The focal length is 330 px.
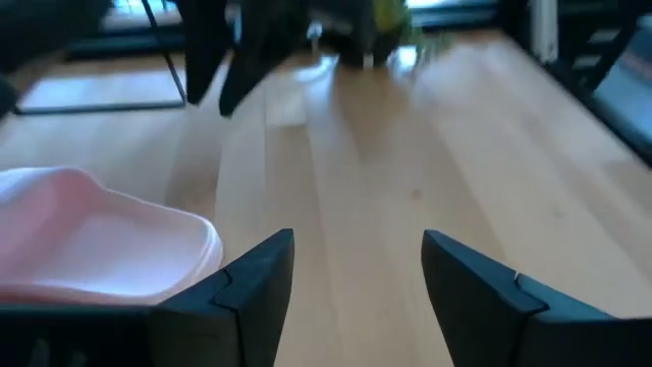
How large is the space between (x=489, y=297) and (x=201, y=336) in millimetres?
55

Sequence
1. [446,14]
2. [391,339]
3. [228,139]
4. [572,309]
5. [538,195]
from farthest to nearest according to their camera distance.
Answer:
[446,14] → [228,139] → [538,195] → [391,339] → [572,309]

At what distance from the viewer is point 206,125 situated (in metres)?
0.369

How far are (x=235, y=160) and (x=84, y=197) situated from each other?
0.129 metres

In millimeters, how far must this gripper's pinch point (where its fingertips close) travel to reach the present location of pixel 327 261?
150

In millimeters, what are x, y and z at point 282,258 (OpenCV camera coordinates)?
(-12, 18, 85)

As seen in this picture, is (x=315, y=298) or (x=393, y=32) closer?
(x=315, y=298)

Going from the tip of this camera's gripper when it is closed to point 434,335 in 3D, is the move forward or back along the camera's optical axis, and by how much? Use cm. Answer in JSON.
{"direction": "forward", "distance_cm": 10.7}

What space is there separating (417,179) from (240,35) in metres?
0.194

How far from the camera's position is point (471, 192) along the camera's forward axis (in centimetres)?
30.0

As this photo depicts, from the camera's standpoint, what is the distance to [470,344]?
0.075m

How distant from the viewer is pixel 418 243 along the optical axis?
0.264 metres

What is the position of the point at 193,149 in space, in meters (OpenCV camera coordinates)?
(-0.142, -0.039, 0.343)

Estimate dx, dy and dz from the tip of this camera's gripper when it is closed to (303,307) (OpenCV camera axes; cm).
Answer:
(-2.8, 6.5, 12.1)

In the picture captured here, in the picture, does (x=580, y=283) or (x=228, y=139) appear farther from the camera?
(x=228, y=139)

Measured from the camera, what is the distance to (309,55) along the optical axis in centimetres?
47.7

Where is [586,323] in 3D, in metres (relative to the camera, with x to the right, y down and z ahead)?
(0.036, 0.019, 0.045)

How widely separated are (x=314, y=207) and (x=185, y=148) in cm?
15.8

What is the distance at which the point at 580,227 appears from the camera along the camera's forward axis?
0.891 feet

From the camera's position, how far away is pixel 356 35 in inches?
9.02

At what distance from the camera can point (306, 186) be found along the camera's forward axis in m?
0.307

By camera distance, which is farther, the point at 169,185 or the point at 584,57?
the point at 584,57

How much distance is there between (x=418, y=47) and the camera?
0.473 m

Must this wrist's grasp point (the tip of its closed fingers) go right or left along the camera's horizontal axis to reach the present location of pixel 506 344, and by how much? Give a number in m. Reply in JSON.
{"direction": "right", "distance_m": 0.024}

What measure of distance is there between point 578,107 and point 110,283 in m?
0.498

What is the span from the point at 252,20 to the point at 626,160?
0.374m

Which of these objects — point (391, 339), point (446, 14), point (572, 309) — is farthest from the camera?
point (446, 14)
